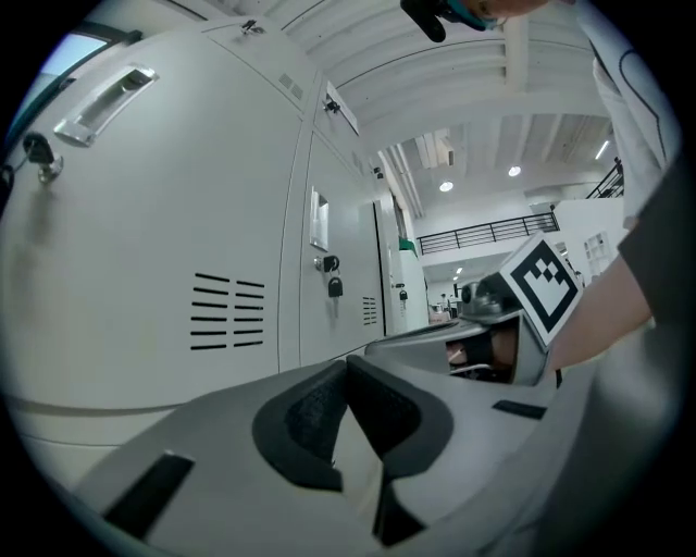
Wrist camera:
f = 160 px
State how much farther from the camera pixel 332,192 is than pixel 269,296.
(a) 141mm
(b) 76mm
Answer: (a)
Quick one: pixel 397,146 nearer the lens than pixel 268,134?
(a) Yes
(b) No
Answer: (b)
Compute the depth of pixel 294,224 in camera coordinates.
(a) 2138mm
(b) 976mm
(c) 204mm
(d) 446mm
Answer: (c)
